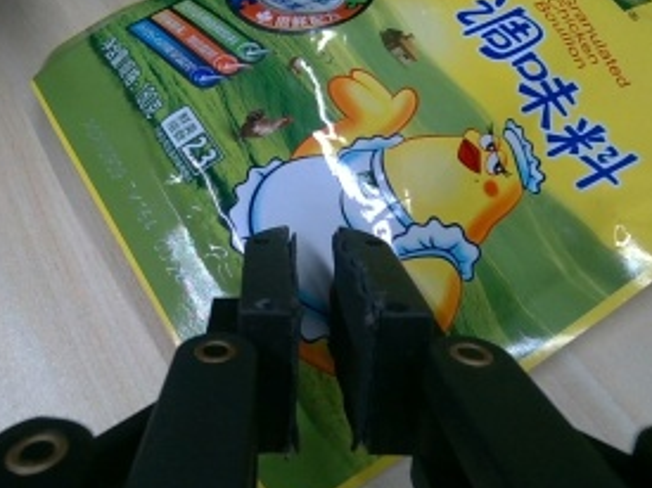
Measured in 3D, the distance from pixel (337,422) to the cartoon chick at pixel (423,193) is 0.053 meters.
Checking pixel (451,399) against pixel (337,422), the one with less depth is pixel (451,399).
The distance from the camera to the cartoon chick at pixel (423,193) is 0.119 meters.
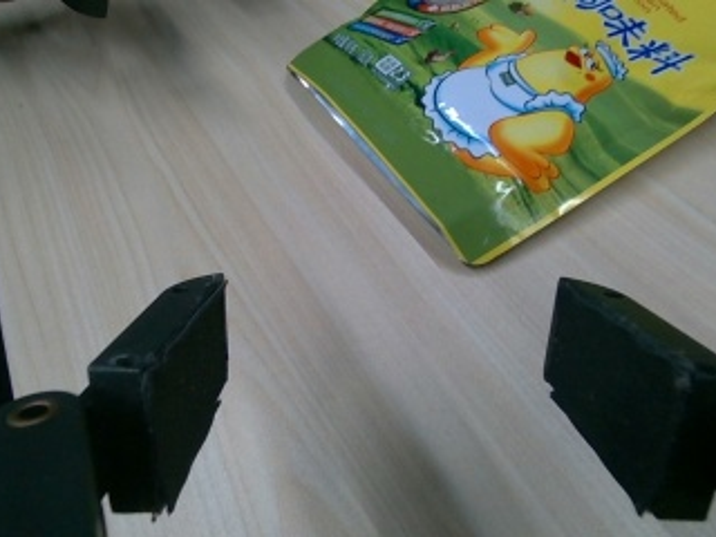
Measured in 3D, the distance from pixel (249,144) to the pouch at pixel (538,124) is 0.119 meters.
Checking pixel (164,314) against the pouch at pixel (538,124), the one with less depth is pixel (164,314).
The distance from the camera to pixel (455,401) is 0.144 meters.
